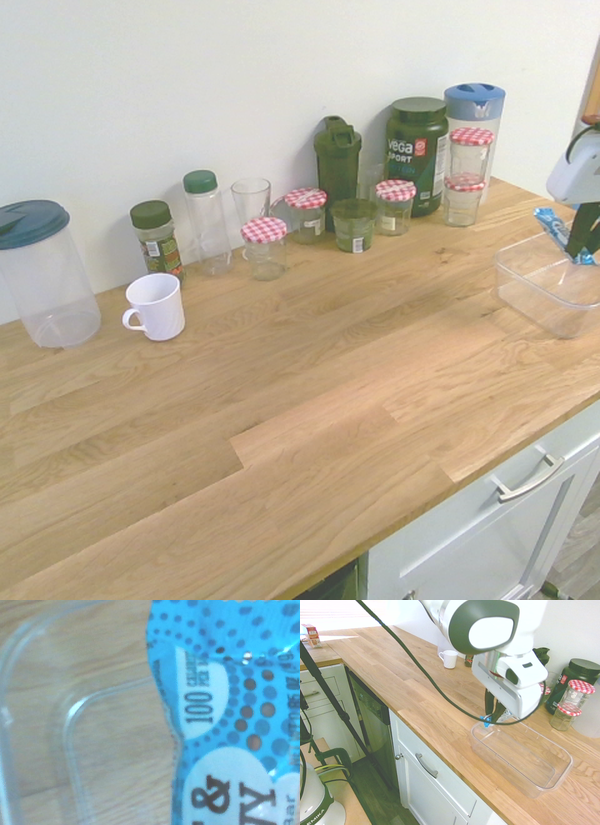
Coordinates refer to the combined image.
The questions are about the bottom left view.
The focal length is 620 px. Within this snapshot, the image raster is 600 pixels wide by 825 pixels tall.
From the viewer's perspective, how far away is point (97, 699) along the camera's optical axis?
0.30 metres

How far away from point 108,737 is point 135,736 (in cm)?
1.3

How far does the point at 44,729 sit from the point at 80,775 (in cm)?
2.9

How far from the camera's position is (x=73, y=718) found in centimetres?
30.0

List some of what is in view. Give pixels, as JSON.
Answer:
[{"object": "protein bar", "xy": [237, 787]}]

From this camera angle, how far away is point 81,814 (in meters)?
0.29

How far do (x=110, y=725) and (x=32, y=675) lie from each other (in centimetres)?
4.7

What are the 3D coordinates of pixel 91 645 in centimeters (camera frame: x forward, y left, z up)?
(30.8, 2.9, 3.4)

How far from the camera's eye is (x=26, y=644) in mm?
308

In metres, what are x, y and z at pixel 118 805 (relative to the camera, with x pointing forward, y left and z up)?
(0.290, 0.015, -0.044)

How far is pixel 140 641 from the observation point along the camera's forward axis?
12.16 inches

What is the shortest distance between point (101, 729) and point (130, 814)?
43mm

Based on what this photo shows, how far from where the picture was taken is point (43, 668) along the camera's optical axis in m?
0.30

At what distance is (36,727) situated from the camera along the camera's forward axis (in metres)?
0.30

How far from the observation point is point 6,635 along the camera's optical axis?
30.8cm
